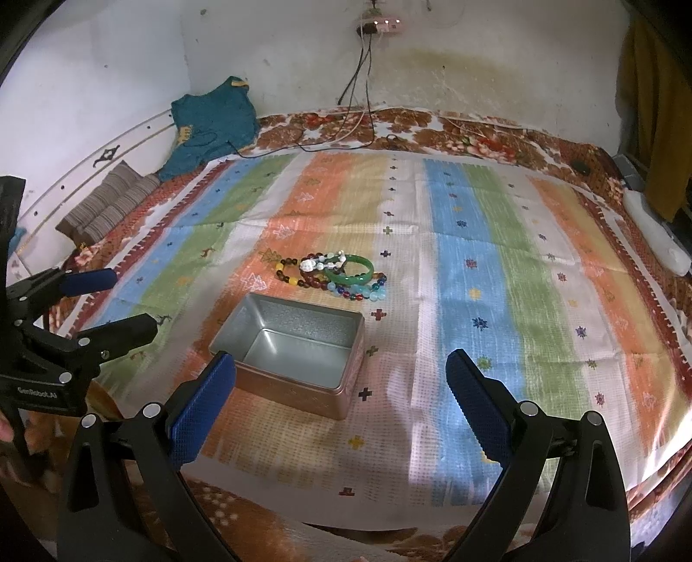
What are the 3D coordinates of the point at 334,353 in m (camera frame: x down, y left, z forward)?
(0.083, 0.012, 0.301)

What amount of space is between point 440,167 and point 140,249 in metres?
0.797

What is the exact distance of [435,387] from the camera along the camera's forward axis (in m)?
0.260

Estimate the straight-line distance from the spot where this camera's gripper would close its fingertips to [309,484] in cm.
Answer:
16.2

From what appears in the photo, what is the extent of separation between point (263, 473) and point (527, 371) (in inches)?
12.51

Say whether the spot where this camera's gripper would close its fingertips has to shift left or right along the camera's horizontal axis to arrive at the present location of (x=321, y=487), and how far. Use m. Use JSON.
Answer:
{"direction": "left", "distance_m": 0.023}

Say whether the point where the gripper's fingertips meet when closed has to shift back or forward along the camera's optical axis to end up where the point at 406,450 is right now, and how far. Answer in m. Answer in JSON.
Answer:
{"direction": "forward", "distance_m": 0.079}

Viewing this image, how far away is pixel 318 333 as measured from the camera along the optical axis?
1.010ft

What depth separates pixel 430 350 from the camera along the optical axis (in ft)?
0.964

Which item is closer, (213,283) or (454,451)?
(454,451)

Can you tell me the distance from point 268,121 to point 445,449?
1.236 metres

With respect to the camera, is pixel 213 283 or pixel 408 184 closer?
pixel 213 283

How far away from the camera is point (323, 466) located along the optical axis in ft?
0.670

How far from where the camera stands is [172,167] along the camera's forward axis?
78.4 cm

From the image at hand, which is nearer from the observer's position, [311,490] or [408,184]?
[311,490]

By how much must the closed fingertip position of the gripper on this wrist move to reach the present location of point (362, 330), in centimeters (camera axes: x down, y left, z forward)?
(1.2, -1.6, 13.3)

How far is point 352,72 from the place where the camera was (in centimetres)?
83.4

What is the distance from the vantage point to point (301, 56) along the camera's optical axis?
80.7cm

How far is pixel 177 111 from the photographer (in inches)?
34.58

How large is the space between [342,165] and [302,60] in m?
0.665

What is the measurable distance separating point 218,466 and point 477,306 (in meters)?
0.374

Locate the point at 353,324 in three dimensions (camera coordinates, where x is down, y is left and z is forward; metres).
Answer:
(0.044, -0.009, 0.276)

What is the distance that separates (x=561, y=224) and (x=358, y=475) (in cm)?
65.3

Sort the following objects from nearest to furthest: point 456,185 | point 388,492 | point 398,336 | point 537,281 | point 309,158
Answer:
point 388,492 → point 398,336 → point 537,281 → point 456,185 → point 309,158

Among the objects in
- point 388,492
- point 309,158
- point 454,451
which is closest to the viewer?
point 388,492

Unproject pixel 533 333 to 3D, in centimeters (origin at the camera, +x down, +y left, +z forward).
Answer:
(7.1, -26.1, 29.6)

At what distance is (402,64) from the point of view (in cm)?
76.2
